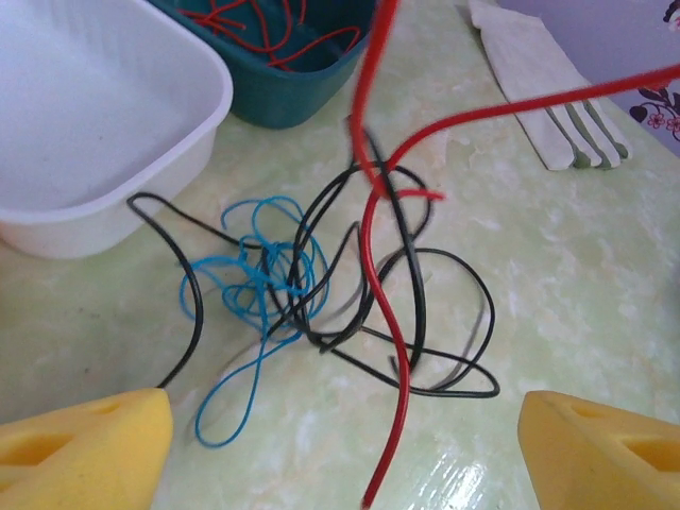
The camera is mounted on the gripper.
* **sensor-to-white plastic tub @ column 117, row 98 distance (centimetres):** 30
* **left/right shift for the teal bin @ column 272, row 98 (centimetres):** 5 left
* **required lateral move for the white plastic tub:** left
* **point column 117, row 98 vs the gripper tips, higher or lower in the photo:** higher
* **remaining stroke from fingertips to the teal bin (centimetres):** 24
